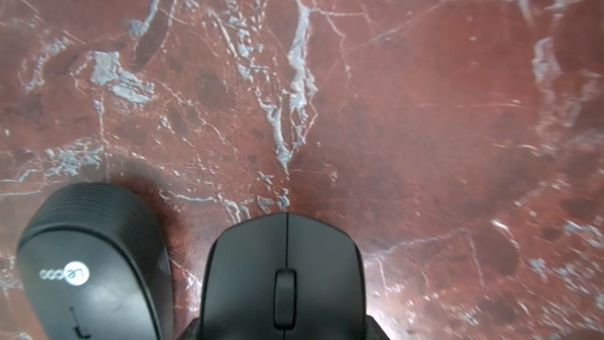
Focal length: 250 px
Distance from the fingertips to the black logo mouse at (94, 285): 8 centimeters.
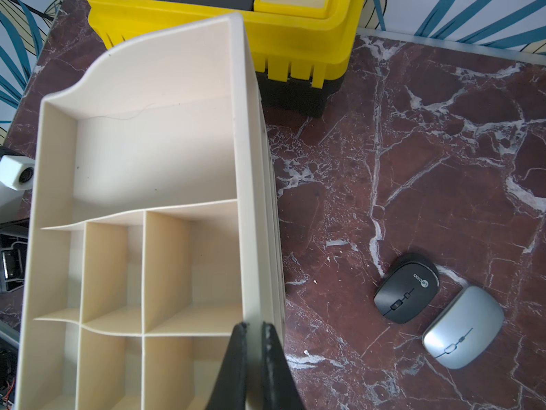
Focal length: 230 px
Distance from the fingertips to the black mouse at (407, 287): 32 centimeters.
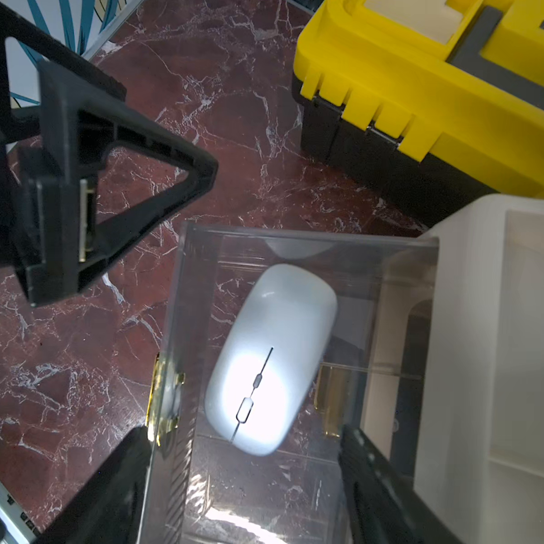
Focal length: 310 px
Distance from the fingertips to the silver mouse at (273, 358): 9 centimeters.
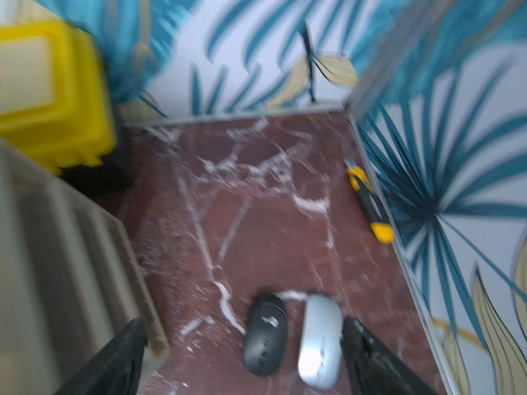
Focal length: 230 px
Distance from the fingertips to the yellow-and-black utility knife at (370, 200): 39 centimeters.
